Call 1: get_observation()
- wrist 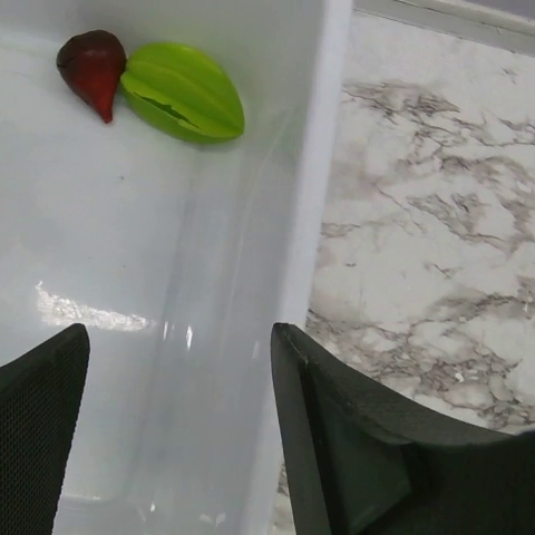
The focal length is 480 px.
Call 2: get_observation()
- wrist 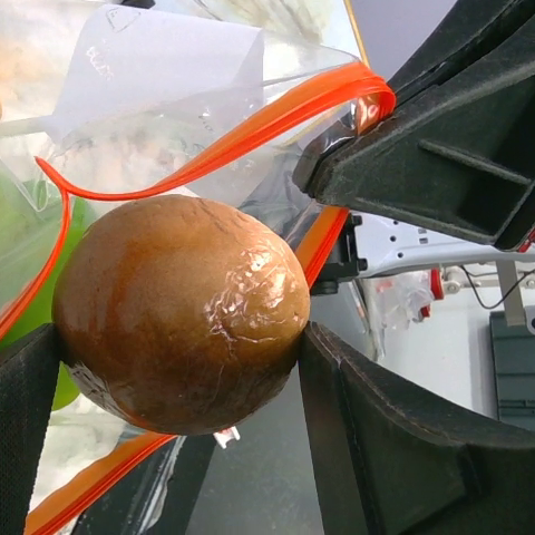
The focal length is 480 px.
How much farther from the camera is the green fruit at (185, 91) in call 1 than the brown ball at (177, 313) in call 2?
23.2 cm

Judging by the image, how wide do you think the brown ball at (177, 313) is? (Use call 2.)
6.6 cm

